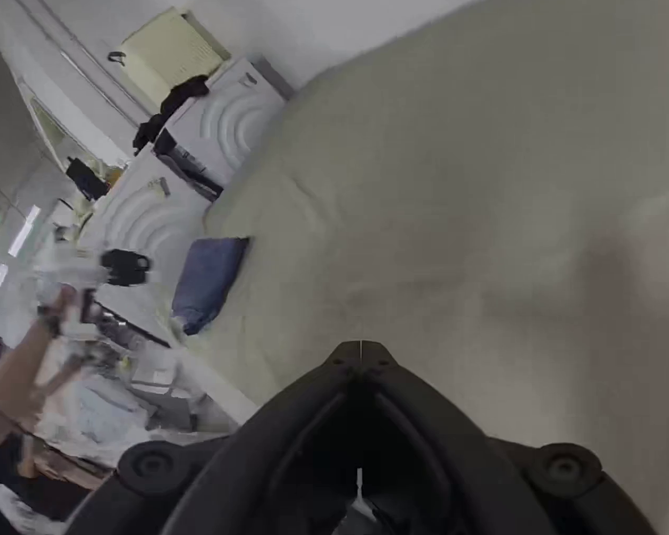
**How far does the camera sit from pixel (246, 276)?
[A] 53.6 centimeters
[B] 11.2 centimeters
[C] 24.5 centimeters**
[A] 53.6 centimeters

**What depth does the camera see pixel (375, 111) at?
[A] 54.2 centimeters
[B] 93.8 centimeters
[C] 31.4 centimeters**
[A] 54.2 centimeters

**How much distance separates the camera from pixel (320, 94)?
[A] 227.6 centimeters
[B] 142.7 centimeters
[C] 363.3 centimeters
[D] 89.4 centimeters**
[D] 89.4 centimeters

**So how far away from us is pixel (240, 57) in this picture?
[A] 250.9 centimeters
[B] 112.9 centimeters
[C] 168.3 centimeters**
[B] 112.9 centimeters

